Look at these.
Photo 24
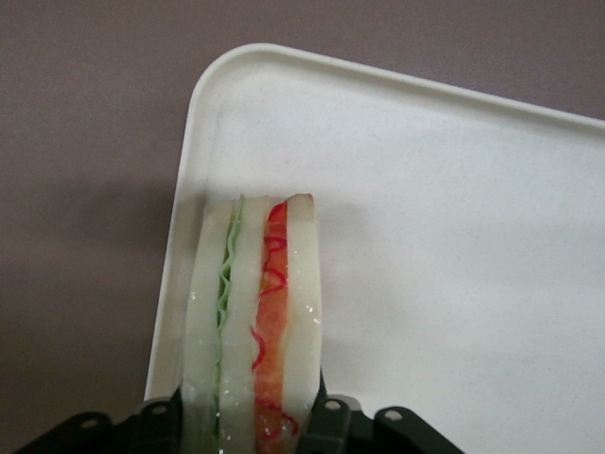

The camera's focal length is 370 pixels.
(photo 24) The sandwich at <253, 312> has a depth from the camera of 119 mm.
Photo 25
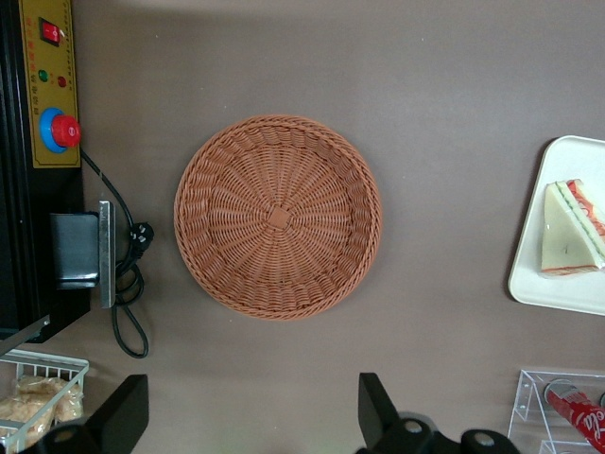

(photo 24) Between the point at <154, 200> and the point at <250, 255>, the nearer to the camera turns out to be the point at <250, 255>.
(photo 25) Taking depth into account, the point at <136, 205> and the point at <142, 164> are 64 mm apart.
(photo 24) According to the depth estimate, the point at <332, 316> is 194 mm from the camera.
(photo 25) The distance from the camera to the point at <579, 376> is 616 mm.
